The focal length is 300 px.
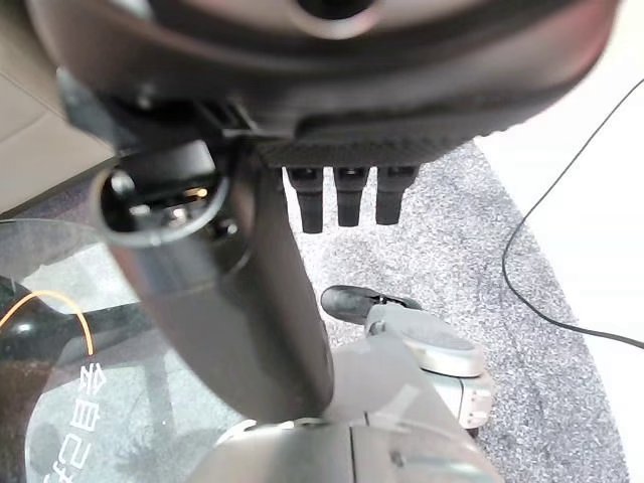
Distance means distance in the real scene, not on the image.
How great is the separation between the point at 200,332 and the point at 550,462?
2.062ft

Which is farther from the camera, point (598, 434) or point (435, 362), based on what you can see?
point (598, 434)

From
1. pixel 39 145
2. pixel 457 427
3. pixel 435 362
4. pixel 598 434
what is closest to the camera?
pixel 457 427

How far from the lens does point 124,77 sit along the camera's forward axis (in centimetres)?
4.7

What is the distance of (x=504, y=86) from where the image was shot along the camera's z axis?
0.049m

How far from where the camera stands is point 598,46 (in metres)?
0.048

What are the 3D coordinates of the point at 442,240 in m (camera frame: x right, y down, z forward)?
(0.223, -0.018, 0.553)

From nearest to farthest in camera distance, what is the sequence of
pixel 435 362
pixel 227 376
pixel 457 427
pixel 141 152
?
pixel 141 152 < pixel 227 376 < pixel 457 427 < pixel 435 362

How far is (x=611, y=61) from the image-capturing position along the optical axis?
0.563m

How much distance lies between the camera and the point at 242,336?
0.234ft

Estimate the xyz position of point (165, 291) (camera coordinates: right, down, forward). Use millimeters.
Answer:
(-31, 8, 61)

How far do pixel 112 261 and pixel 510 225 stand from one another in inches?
23.47

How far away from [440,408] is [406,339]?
6.21 inches

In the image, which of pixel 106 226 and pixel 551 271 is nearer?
pixel 106 226

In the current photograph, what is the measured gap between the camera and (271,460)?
91mm

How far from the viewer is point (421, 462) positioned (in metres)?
0.089

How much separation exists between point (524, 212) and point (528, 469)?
0.416 m

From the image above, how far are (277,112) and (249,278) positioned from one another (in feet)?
0.110

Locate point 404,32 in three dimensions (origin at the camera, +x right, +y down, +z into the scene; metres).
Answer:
(0.012, -0.031, 0.043)

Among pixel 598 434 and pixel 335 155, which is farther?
pixel 598 434

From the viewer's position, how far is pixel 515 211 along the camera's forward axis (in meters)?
0.542

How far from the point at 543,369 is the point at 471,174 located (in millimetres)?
353

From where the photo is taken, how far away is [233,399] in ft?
0.288
